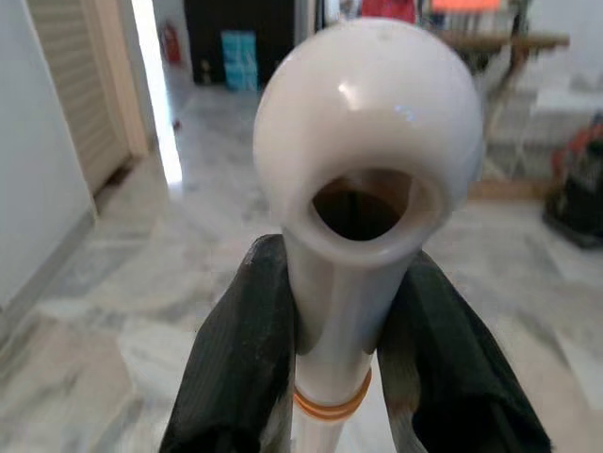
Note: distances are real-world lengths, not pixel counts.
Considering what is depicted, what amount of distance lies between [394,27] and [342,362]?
67 mm

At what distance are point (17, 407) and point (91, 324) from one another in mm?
261

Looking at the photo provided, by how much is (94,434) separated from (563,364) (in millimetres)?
1213

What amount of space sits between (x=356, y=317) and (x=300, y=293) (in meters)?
0.011

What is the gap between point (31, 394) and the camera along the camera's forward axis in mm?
945

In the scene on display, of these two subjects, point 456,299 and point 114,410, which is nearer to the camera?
point 456,299

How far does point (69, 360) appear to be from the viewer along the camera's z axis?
3.370 ft

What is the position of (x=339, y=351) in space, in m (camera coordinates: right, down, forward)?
(0.007, 0.027, 0.081)

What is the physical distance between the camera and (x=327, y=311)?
0.070 meters

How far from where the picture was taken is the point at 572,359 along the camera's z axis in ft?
3.533

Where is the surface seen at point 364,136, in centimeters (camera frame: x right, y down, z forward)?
(0.9, -1.4, 5.9)

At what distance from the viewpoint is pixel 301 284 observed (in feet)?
0.225

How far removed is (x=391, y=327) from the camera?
0.079m

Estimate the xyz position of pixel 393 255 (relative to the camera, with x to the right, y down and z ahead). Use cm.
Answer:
(1.4, 0.5, 6.0)

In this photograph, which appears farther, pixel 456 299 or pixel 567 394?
pixel 567 394

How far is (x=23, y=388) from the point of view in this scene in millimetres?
960

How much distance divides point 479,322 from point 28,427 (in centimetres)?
114.6

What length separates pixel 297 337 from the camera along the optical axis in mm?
81

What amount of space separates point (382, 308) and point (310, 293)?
1.4cm

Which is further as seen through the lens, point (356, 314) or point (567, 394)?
point (567, 394)

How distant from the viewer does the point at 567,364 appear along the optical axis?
1060 millimetres
